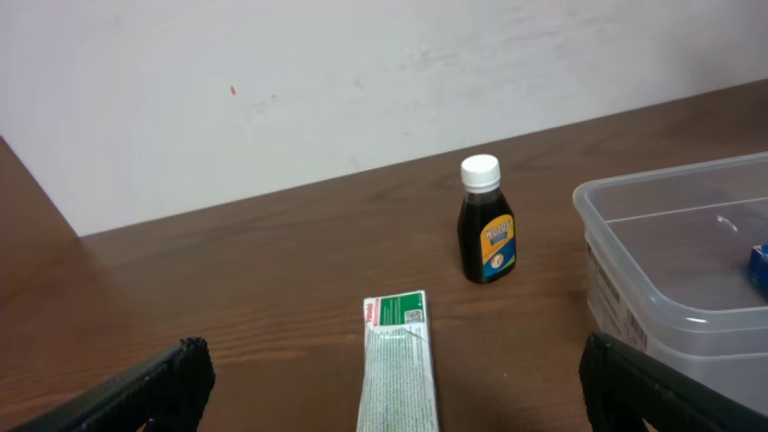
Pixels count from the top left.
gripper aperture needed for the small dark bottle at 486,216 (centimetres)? 4.5
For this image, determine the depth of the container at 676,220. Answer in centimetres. 27.8
